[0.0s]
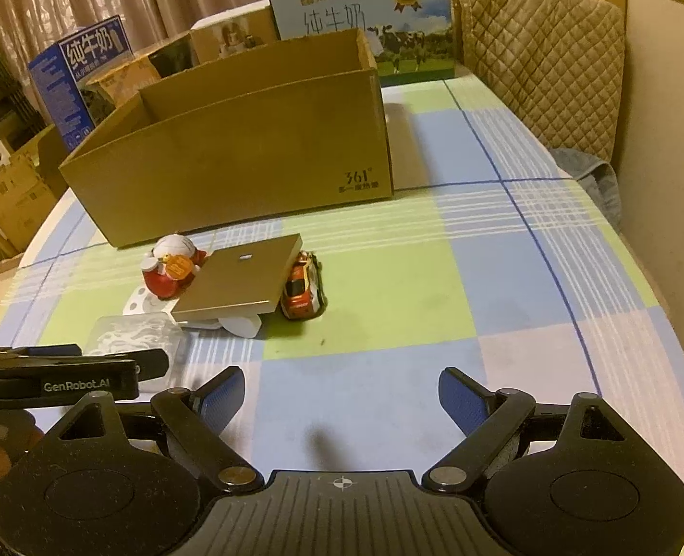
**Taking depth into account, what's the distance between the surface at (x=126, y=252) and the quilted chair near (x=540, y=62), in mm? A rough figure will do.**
I get 777 mm.

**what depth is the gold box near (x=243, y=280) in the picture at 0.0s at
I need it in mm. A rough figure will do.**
The depth is 254 mm.

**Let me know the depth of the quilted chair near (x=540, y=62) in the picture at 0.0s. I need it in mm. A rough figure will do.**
Somewhere near 541 mm.

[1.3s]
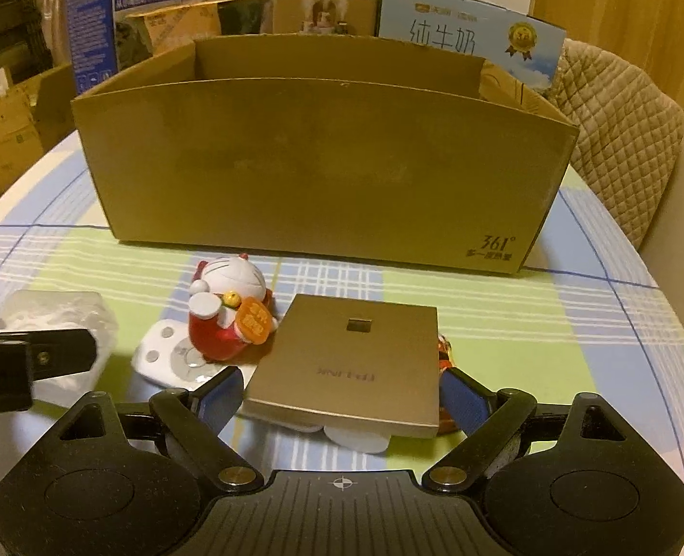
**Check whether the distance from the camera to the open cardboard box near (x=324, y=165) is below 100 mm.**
No

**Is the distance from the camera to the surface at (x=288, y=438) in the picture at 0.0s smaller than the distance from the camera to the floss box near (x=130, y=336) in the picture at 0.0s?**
Yes

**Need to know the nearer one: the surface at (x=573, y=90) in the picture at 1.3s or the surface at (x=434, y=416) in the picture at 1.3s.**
The surface at (x=434, y=416) in the picture at 1.3s sits closer.

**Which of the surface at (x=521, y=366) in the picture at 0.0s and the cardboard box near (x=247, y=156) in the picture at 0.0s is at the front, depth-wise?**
Going with the surface at (x=521, y=366) in the picture at 0.0s.

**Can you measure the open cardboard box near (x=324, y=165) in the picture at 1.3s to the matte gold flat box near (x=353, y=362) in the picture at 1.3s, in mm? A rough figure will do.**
Roughly 113 mm in a straight line.

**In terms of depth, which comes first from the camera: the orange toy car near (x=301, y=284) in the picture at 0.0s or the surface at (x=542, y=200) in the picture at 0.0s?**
That would be the orange toy car near (x=301, y=284) in the picture at 0.0s.

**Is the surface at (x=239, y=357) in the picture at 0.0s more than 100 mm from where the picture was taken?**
Yes

